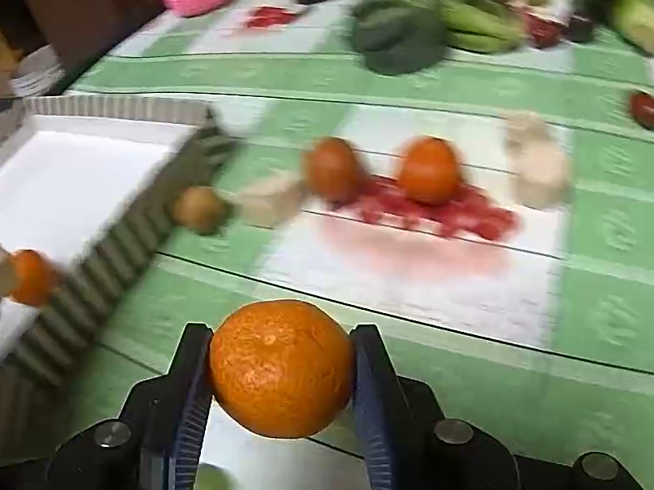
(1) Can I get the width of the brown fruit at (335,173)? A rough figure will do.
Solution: The brown fruit at (335,173) measures 3 cm across.
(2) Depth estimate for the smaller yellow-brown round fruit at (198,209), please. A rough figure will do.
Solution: The smaller yellow-brown round fruit at (198,209) is at a depth of 25 cm.
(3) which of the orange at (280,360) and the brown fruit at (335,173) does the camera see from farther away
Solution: Depth comparison of the orange at (280,360) and the brown fruit at (335,173): the farther is the brown fruit.
